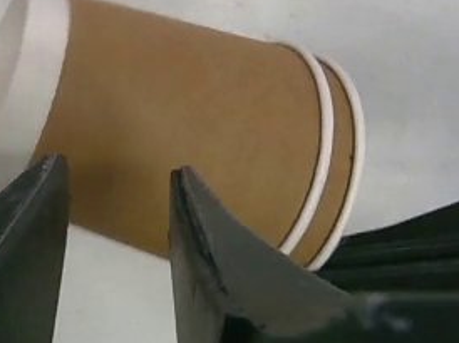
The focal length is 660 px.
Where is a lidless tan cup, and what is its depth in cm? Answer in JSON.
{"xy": [133, 92], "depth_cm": 18.1}
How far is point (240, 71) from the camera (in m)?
0.19
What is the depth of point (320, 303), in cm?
7.3
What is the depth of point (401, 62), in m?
0.40
